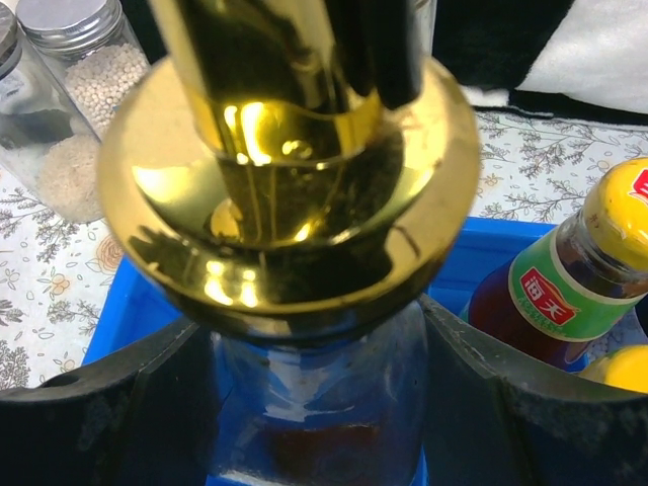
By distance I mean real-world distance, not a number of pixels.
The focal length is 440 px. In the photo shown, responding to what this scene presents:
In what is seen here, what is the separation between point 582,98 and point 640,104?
4.3 cm

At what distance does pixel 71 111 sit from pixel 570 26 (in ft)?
1.19

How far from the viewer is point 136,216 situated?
0.220ft

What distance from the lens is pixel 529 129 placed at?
38.5cm

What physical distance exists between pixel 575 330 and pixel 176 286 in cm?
14.7

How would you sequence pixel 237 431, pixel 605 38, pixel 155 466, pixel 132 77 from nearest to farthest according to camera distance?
pixel 155 466 < pixel 237 431 < pixel 132 77 < pixel 605 38

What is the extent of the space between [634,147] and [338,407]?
389mm

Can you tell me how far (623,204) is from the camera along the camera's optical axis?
11.8cm

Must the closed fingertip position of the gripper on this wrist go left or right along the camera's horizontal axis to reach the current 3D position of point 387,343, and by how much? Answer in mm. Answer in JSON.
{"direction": "right", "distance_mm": 17}

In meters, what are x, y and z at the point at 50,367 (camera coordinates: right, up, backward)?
(-0.193, -0.087, -0.303)

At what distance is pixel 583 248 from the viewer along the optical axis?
13.3 cm

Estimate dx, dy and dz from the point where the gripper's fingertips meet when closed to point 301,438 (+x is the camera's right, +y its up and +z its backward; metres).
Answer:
(-0.004, -0.030, 0.039)

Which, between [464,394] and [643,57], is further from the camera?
[643,57]

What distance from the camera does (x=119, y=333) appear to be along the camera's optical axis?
0.751 ft

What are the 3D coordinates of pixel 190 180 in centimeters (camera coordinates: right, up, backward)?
(-2.0, 0.9, -6.6)

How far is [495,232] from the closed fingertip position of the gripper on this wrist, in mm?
134

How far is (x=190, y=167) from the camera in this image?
0.07 metres

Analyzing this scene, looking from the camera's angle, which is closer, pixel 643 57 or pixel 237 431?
pixel 237 431

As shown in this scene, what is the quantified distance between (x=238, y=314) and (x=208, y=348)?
0.191ft

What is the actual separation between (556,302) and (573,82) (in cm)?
27.5

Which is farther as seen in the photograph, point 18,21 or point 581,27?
point 581,27

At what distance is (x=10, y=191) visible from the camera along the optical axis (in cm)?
38.0

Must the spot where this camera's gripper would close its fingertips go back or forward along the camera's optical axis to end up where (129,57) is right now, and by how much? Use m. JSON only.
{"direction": "forward", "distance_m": 0.133}

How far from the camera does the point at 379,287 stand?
0.07 metres

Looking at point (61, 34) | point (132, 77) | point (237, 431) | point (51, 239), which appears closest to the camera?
point (237, 431)

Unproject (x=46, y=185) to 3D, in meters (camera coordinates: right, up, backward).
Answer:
(-0.204, 0.042, -0.318)

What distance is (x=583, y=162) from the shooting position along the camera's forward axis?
14.38 inches
